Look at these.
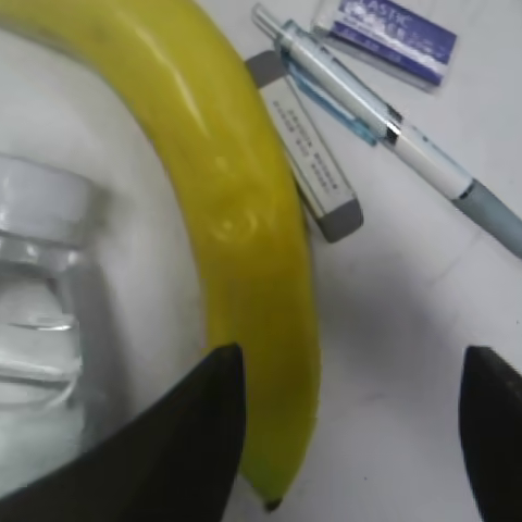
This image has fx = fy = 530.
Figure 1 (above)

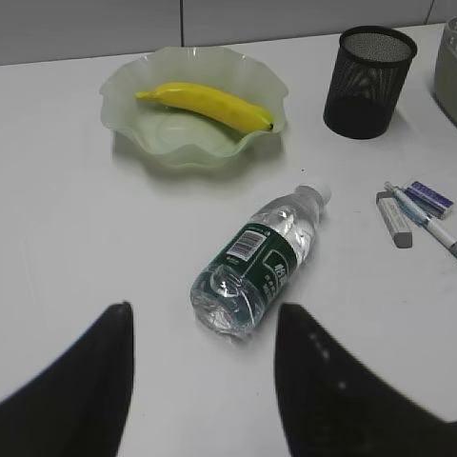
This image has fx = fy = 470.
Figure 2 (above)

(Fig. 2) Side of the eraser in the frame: right.
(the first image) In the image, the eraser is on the right.
